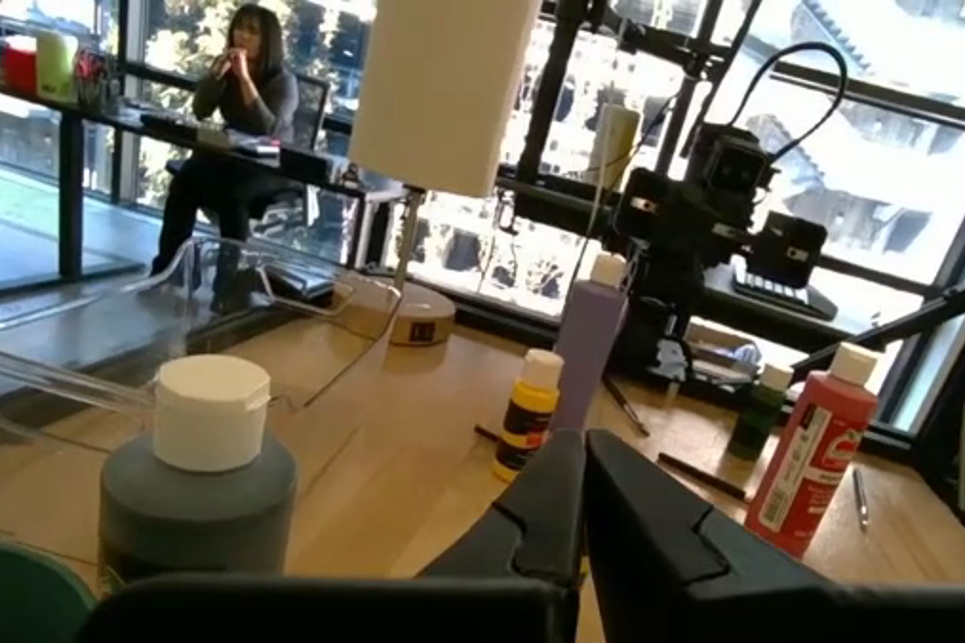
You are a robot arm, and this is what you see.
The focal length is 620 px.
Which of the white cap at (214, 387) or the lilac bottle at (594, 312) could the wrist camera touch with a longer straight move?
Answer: the lilac bottle
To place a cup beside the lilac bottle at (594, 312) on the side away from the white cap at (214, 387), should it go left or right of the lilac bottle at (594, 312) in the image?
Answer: right
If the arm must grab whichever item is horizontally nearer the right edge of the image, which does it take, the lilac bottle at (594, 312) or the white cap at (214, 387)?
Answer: the lilac bottle
